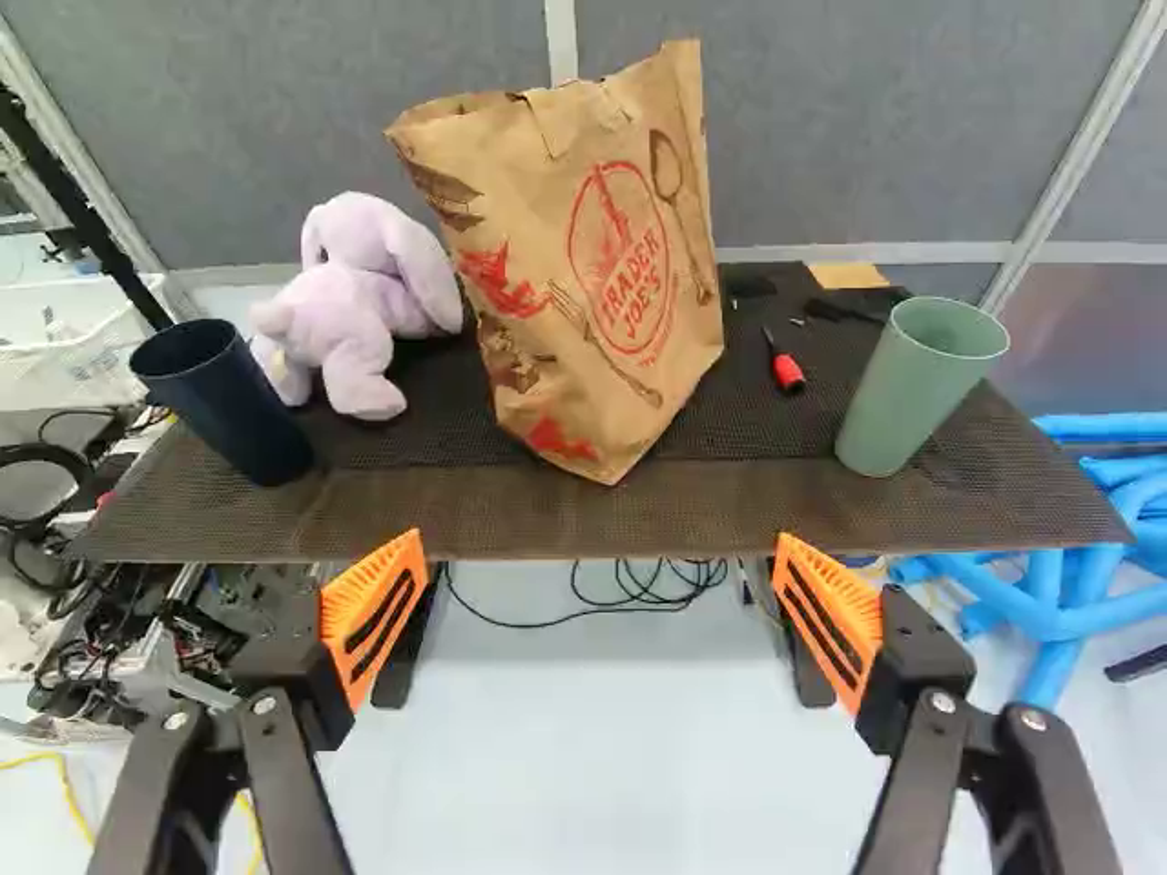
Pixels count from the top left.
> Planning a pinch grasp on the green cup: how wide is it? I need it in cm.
9.0 cm
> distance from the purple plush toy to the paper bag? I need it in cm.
31.8 cm
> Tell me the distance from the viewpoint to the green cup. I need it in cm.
39.2 cm
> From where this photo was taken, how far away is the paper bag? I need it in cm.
43.7 cm
